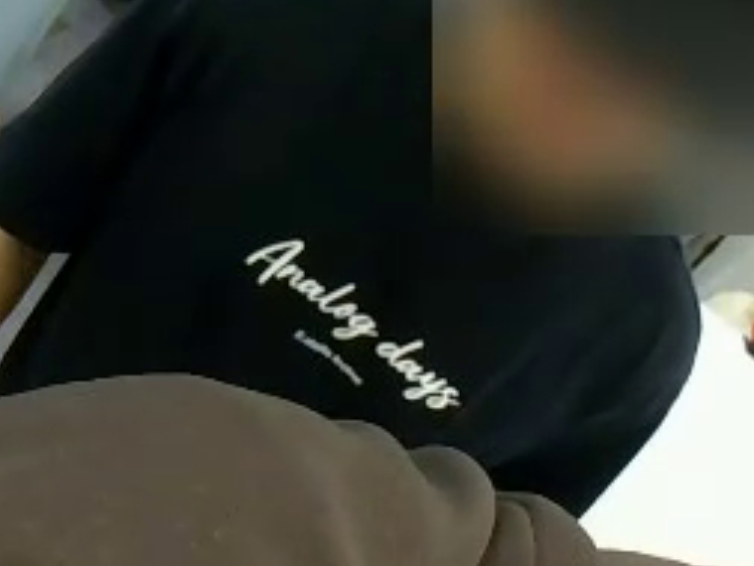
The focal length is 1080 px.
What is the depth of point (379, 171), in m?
0.60
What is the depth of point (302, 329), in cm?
64.6
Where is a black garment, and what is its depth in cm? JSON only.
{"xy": [225, 159], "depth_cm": 61.8}
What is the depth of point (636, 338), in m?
0.67
